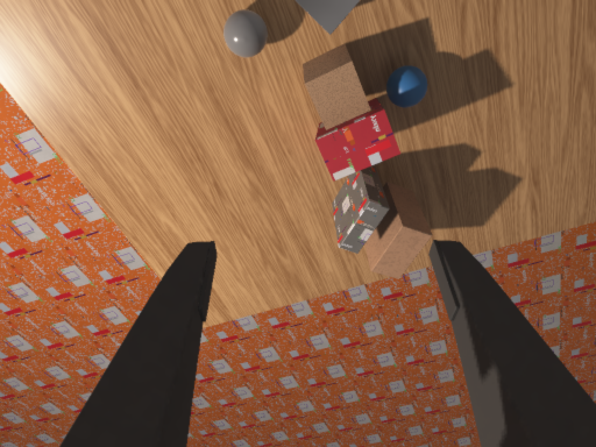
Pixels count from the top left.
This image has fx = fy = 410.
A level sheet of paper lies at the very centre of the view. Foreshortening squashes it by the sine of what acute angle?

53°

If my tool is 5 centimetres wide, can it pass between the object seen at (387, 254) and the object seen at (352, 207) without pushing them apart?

nope

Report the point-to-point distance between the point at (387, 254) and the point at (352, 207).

6 centimetres

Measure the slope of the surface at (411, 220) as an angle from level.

90°

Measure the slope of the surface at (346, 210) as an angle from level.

90°

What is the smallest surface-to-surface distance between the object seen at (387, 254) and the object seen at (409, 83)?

10 centimetres

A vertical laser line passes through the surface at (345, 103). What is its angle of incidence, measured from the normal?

0°

